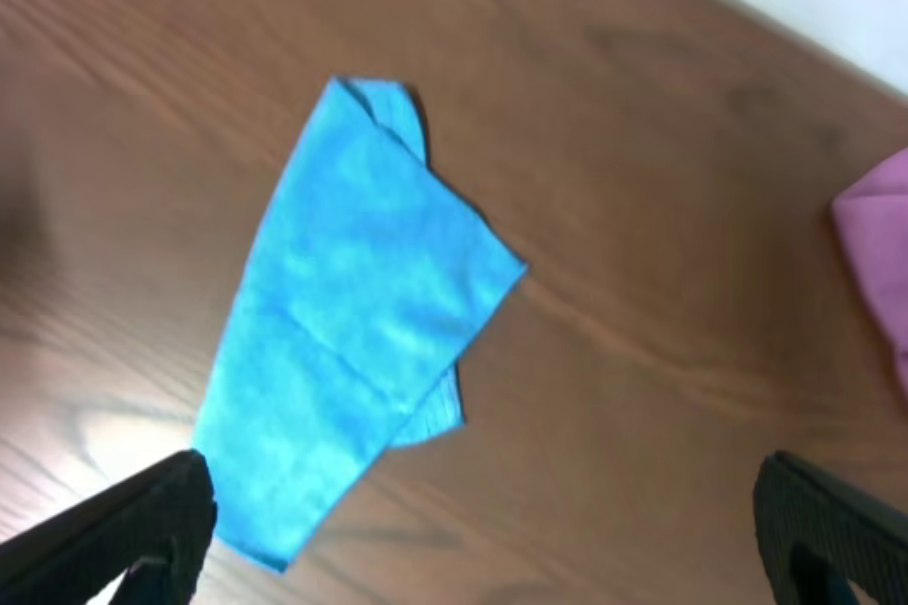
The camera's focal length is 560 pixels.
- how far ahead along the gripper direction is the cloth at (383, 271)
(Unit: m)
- 0.325 m
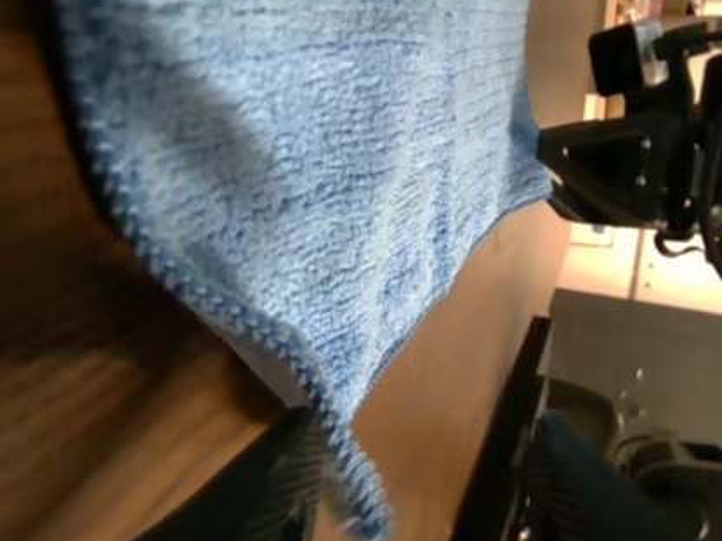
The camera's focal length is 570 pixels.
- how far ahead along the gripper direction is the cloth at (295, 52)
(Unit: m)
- 0.047 m
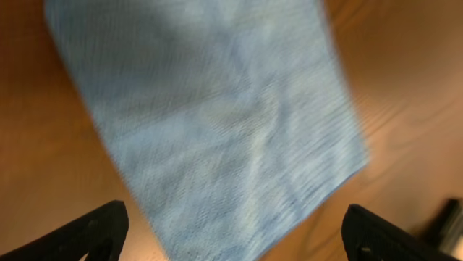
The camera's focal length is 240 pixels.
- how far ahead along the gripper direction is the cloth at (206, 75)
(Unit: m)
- 0.163 m
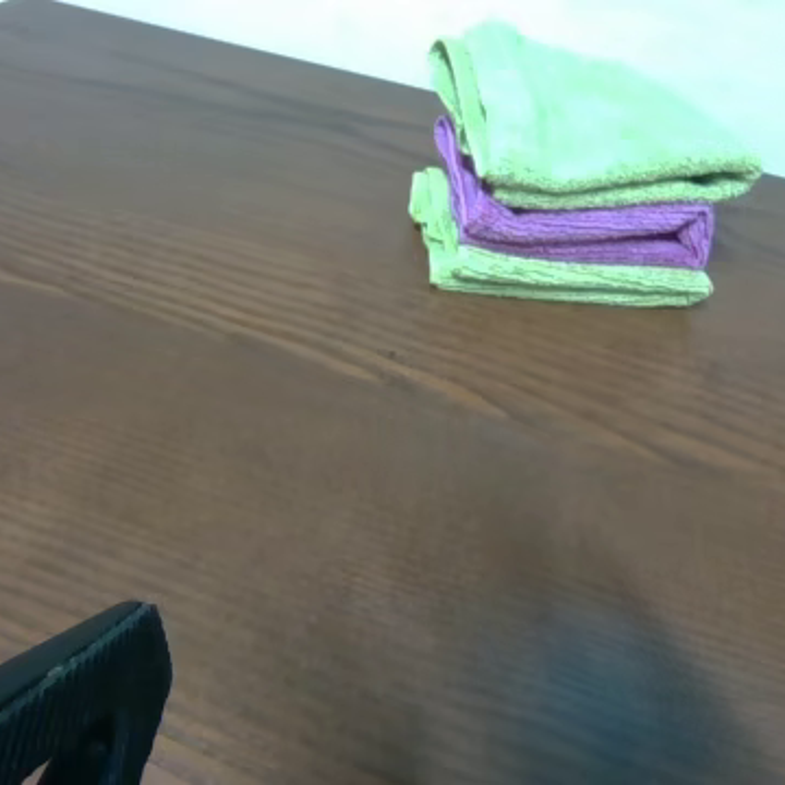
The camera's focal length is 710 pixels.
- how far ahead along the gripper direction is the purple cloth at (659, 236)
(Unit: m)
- 0.306 m
